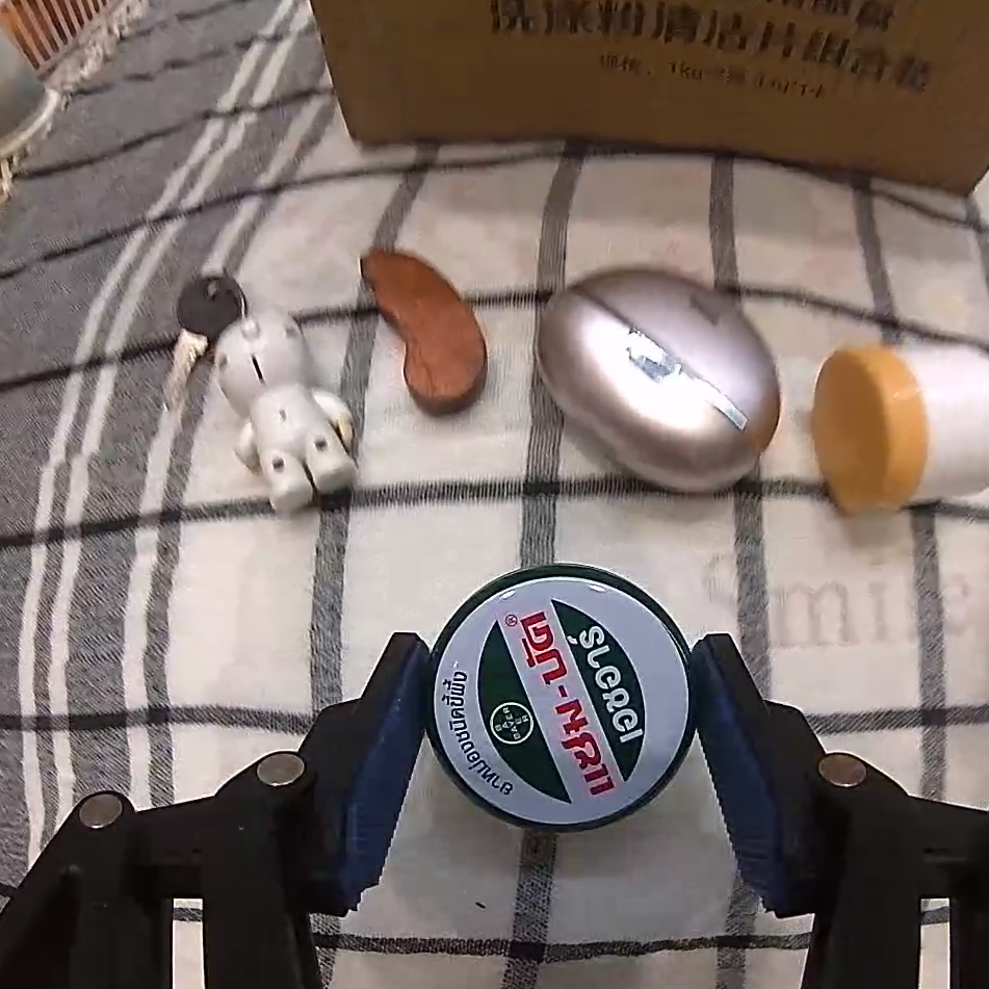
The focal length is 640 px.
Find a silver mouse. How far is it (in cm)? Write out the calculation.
Location: (650, 361)
Edges: (569, 286), (758, 457)
Size in the image = √((758 − 569)² + (457 − 286)²) = 255 px
Real size ≈ 6.0 cm
Distance = focal length × real size ÷ size in the image = 640 × 6.0 ÷ 255 = 15.1 cm
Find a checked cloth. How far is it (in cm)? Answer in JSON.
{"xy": [112, 615], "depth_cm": 14.6}
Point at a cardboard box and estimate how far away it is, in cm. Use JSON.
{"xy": [505, 23], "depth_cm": 14.3}
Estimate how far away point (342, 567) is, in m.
0.152
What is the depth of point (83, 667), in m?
0.141
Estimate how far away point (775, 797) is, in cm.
7.1
